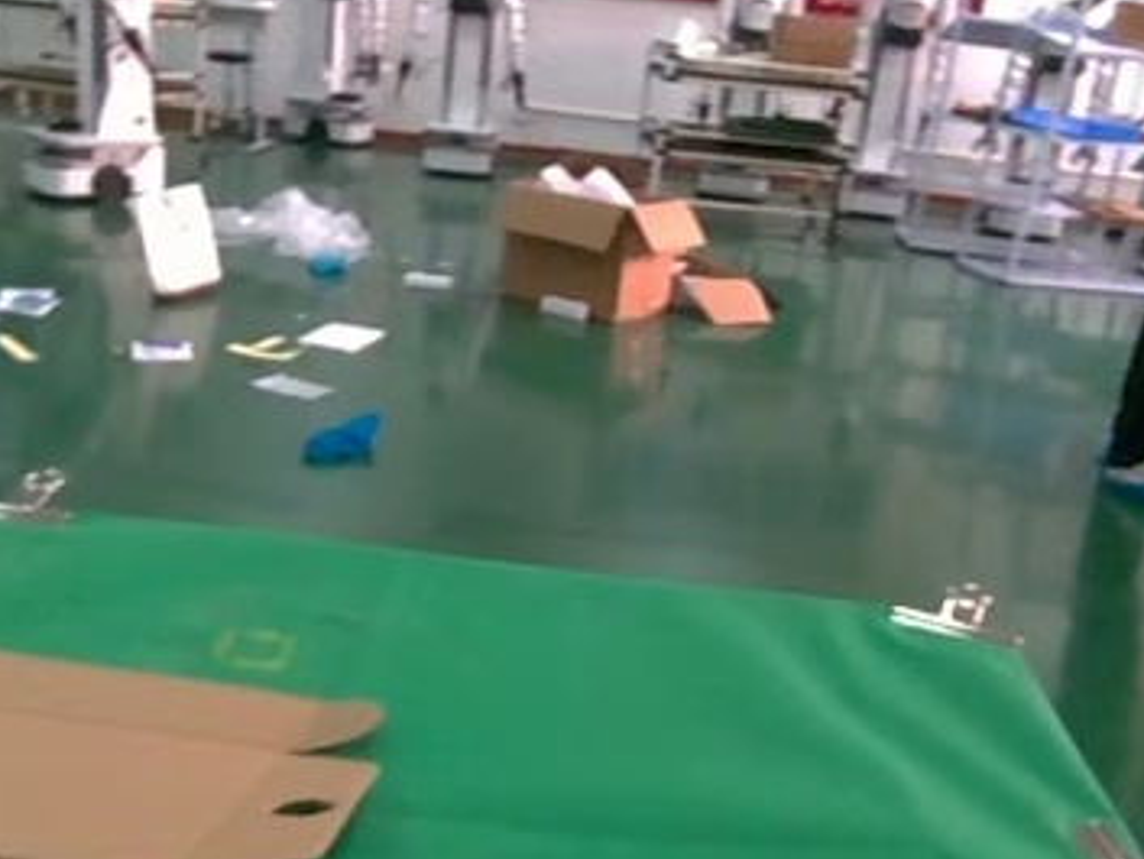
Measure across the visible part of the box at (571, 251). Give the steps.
Physical size ≈ 59.9 cm
Edge pixels: (508, 243), (675, 265)
Apparent size = √((675 − 508)² + (265 − 243)²) = 168 px
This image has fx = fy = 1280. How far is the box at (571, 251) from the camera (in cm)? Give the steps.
Depth = focal length × physical size ÷ apparent size = 1280 × 59.9 ÷ 168 = 456.4 cm
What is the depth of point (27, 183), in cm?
536.1
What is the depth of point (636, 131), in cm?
641.2
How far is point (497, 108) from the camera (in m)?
6.377
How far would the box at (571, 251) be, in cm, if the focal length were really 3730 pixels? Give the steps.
Depth = focal length × physical size ÷ apparent size = 3730 × 59.9 ÷ 168 = 1329.9 cm
